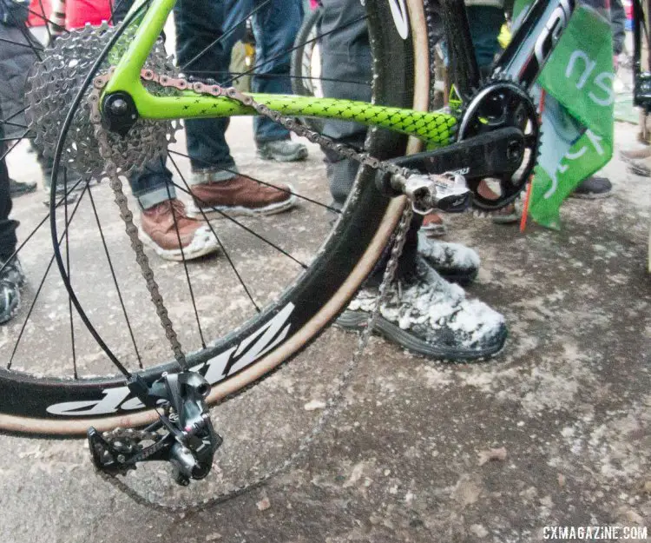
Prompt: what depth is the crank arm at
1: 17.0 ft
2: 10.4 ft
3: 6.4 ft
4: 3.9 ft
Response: 4

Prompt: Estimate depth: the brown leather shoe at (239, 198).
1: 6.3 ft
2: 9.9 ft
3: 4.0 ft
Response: 1

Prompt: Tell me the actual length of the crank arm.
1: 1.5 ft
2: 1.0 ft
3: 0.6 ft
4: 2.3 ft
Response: 3

